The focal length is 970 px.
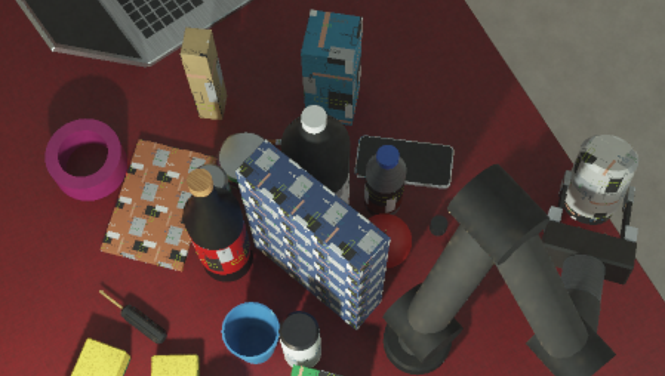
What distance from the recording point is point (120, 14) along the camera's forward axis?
1.559 meters

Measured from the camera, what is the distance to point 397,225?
136.1 cm

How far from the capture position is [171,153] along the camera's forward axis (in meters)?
1.469

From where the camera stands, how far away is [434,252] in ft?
4.649

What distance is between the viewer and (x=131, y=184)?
4.760 feet

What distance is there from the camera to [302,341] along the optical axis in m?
1.233

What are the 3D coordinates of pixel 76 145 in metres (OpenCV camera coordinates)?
(-0.395, -0.065, 1.476)

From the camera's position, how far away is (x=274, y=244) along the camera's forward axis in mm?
1318

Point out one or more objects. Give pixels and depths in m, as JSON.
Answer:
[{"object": "bottle", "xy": [216, 228], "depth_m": 1.215}, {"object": "box", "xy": [313, 234], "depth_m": 1.126}]

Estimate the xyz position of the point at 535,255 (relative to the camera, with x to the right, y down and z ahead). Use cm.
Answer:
(21.4, 7.1, 102.9)

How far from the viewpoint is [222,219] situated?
121.1 cm
